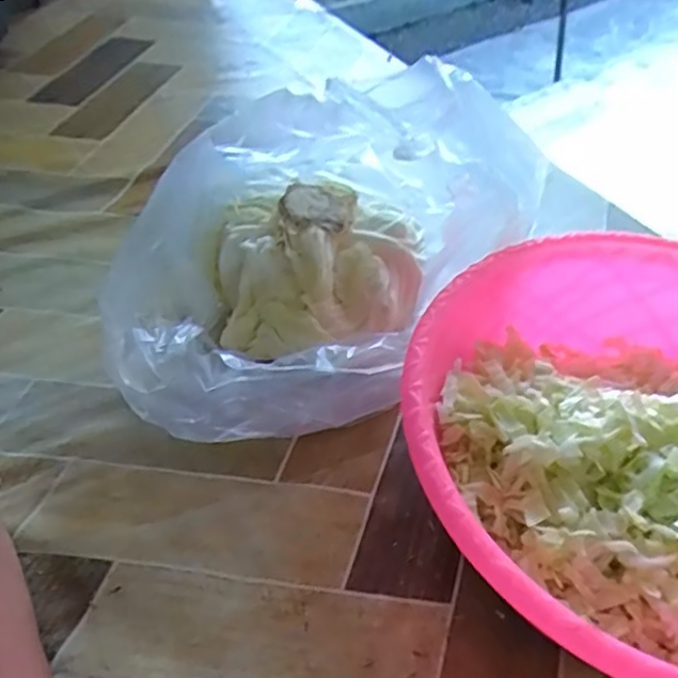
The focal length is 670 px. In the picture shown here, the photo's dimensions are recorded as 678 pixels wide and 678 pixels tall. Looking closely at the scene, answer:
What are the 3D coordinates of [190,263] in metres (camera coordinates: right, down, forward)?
(-0.087, -0.045, 0.397)

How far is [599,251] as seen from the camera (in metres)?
0.375

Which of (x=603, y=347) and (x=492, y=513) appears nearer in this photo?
(x=492, y=513)

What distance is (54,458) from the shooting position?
14.19 inches

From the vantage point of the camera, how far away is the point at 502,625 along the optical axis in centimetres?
31.6

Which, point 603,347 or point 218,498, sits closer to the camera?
point 218,498

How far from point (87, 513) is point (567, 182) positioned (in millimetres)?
429

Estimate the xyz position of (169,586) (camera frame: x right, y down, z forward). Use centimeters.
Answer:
(-8.0, 11.7, 31.7)

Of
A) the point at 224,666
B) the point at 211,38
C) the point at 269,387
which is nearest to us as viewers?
the point at 224,666

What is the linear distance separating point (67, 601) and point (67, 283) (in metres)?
0.221

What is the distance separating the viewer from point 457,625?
1.031 ft

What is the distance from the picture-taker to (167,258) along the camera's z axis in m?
0.386

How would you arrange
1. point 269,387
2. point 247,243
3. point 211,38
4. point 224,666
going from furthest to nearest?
point 211,38, point 247,243, point 269,387, point 224,666

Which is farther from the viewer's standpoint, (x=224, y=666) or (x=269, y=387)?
(x=269, y=387)

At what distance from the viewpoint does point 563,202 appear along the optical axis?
539 mm

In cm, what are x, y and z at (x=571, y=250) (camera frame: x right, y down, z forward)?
(13.0, -4.9, 37.2)

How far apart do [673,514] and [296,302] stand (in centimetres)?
21.0

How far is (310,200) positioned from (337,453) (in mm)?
143

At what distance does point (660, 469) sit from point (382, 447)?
14.2cm

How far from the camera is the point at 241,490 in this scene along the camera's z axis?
1.168 ft

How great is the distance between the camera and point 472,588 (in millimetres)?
326

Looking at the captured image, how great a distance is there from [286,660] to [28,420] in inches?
7.71

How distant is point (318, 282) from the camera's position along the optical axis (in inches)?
13.89
